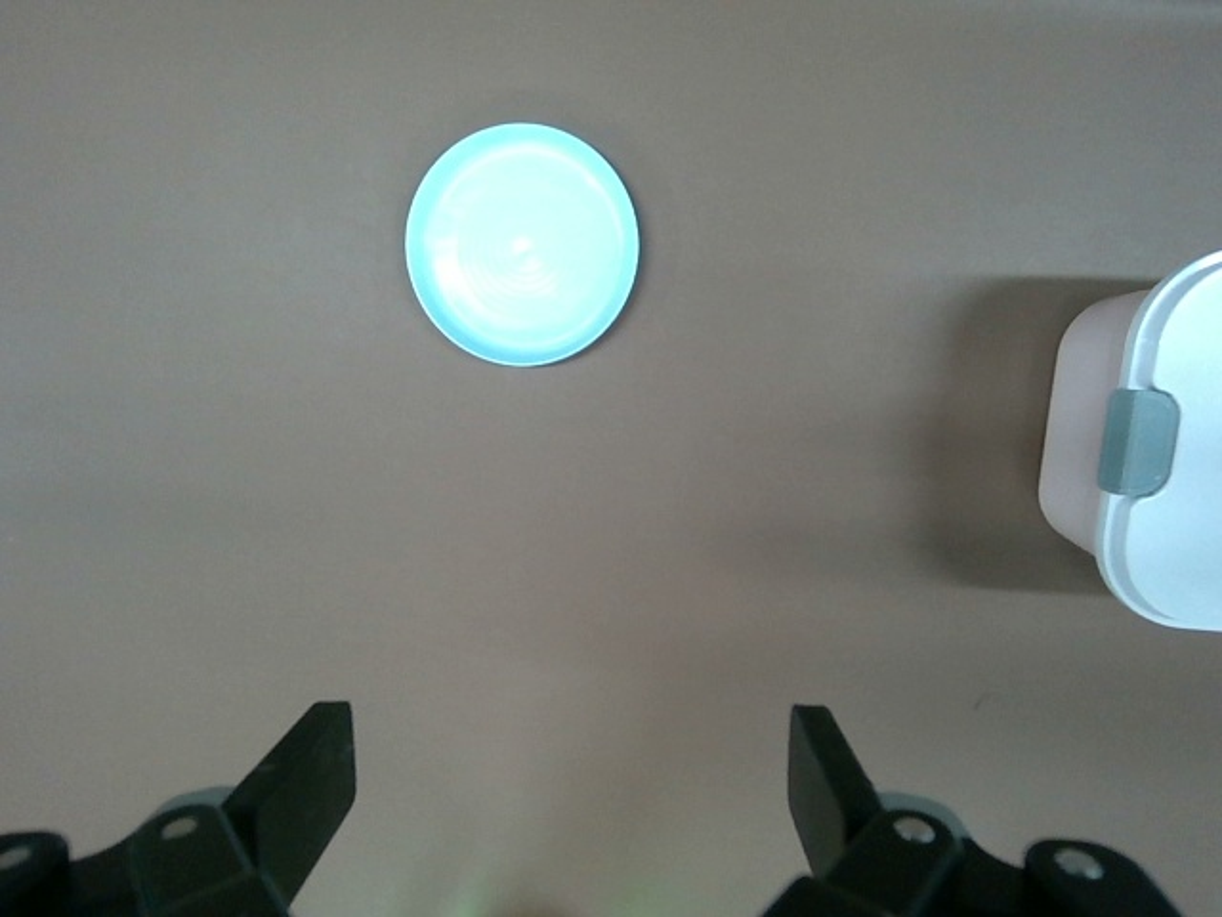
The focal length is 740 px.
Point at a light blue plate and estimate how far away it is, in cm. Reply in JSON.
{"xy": [524, 237], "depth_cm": 58.9}
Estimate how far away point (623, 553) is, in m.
0.638
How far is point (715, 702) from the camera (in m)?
0.658
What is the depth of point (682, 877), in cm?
69.1
